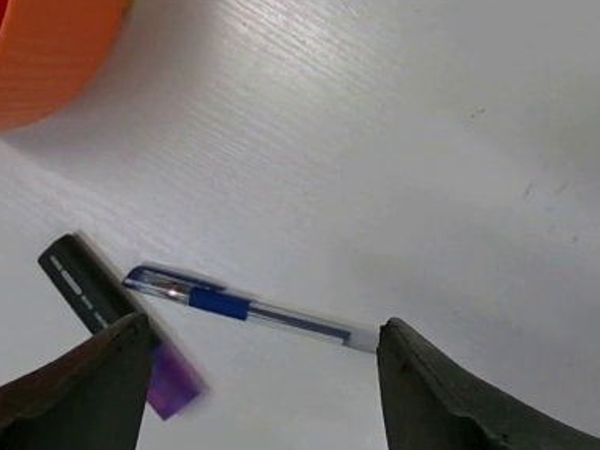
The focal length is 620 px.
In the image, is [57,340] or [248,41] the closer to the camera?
[248,41]

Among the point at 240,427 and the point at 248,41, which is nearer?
the point at 248,41

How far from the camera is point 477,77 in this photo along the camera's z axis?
0.847ft

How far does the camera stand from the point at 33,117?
260 millimetres

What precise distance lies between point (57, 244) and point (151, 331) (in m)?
0.064

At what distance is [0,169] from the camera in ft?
1.024

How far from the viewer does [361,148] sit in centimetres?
27.3

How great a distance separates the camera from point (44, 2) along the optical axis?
206mm

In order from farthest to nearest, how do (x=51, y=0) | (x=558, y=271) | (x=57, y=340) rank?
1. (x=57, y=340)
2. (x=558, y=271)
3. (x=51, y=0)

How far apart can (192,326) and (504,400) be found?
0.233m

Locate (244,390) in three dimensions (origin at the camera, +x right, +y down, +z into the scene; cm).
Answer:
(-2.8, 8.4, 31.0)

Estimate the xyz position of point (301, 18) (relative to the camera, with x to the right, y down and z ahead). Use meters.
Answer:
(0.000, -0.088, 0.267)

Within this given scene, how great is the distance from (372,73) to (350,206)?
0.192 feet

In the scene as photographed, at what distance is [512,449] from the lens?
2.79 inches

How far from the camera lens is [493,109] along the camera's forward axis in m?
0.259

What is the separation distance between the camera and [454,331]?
282 millimetres

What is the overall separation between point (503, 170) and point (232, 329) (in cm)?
14.6
